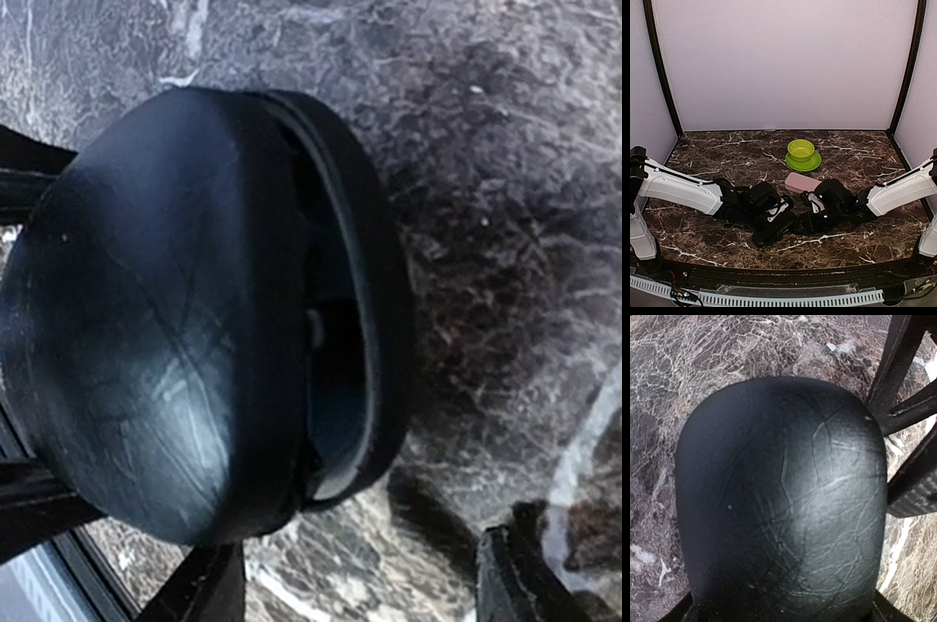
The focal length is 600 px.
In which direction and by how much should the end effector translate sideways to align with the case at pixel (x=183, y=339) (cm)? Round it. 2 to the left
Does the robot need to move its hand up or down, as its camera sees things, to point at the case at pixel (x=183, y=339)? up
